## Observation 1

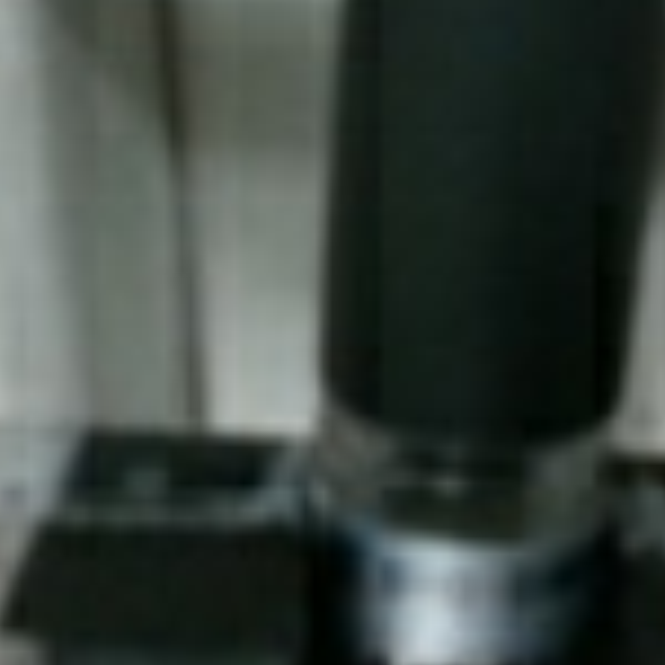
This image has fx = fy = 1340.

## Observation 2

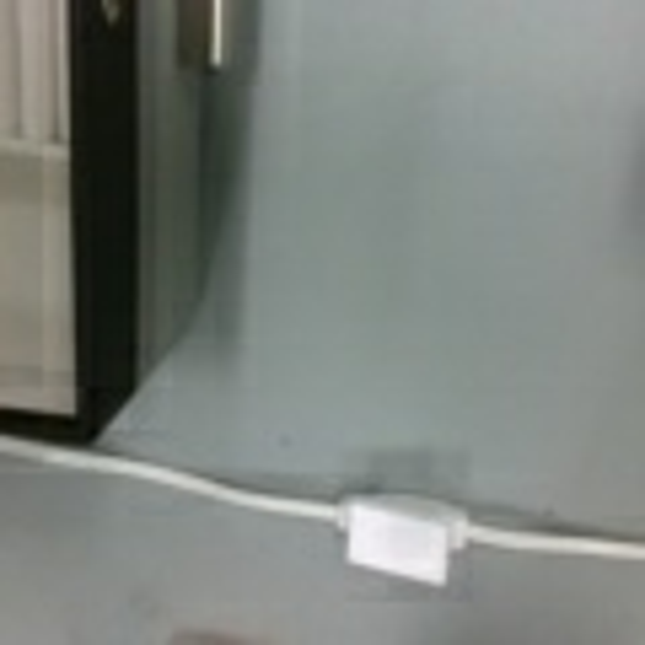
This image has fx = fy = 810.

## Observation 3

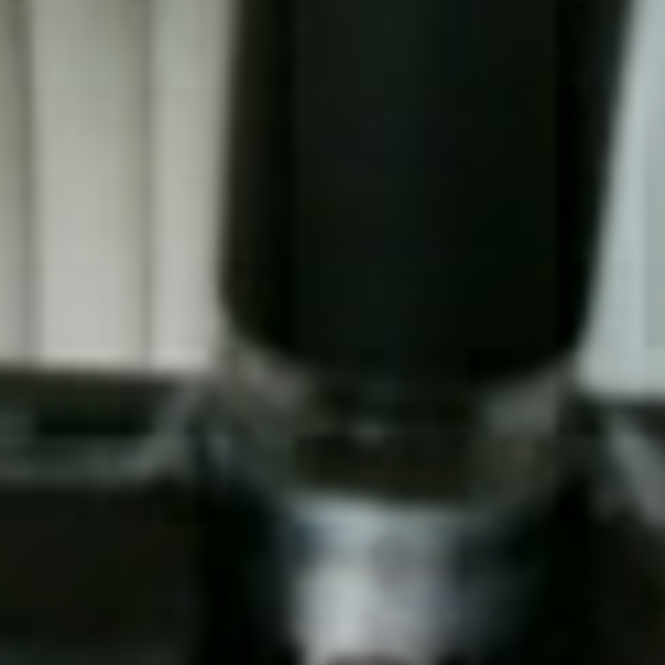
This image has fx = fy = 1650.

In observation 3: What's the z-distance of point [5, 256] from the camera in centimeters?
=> about 14.8 centimeters
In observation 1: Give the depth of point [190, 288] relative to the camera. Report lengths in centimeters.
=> about 9.5 centimeters
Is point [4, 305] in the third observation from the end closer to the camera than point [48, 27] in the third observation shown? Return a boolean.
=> true
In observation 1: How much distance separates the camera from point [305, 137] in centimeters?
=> about 8.8 centimeters
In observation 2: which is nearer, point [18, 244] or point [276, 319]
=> point [18, 244]
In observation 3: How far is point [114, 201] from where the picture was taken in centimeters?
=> about 14.3 centimeters
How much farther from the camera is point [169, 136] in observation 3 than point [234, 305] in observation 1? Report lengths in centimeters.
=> 4.4 centimeters
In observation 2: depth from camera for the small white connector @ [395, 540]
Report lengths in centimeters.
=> about 35.0 centimeters
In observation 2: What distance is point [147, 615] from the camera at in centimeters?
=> about 41.5 centimeters
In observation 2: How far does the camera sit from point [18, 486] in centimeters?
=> about 40.4 centimeters
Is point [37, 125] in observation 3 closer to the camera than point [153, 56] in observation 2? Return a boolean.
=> true
